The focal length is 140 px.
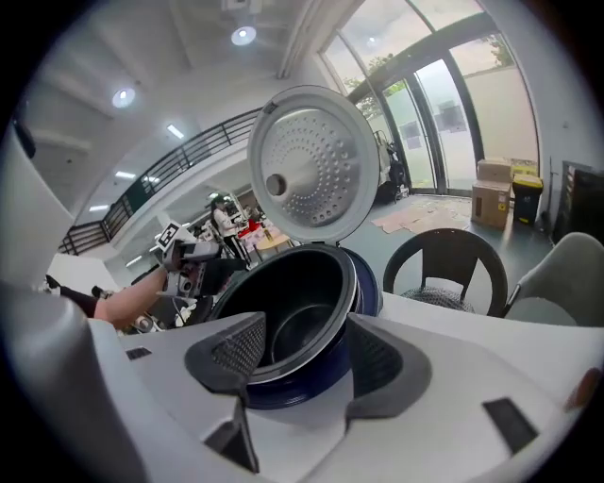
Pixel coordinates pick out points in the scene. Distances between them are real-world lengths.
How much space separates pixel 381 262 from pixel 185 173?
4.86 meters

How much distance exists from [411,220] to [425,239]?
1.82 metres

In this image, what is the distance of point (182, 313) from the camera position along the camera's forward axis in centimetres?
133.6

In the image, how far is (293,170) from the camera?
0.800 ft

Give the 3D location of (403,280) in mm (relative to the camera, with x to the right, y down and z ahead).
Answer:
(951, 343, 1207)

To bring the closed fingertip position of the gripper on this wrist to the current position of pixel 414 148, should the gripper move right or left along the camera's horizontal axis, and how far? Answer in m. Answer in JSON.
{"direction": "right", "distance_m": 2.290}

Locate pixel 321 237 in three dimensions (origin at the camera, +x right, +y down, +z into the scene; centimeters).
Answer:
(3.0, -1.5, 26.2)

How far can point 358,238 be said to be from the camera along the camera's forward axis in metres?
2.28

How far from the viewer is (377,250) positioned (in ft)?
5.87

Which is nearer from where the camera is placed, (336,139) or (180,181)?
(336,139)

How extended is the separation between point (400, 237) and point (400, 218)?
646mm

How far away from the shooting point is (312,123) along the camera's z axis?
174 mm

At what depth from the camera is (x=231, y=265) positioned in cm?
27.3

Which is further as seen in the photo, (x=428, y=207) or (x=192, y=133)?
(x=192, y=133)

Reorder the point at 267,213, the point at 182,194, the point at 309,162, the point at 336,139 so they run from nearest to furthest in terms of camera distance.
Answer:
the point at 336,139 → the point at 309,162 → the point at 267,213 → the point at 182,194

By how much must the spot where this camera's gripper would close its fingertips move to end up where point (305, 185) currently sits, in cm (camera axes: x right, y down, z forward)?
(0.7, -16.0, 13.8)

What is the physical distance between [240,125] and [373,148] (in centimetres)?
506.9

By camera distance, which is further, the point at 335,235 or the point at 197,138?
the point at 197,138

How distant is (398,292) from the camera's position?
1.13 meters

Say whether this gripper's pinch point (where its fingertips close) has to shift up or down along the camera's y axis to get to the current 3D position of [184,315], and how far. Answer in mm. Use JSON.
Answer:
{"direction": "down", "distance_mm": 809}

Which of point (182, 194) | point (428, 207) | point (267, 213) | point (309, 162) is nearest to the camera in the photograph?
point (309, 162)

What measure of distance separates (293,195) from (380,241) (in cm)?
199.4

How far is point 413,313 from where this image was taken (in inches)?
10.94

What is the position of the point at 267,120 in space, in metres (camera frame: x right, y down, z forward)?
(-0.067, -0.222, 0.201)

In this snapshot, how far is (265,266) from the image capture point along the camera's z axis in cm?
28.0

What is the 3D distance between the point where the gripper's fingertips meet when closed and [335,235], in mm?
161

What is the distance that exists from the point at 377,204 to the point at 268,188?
360.6 centimetres
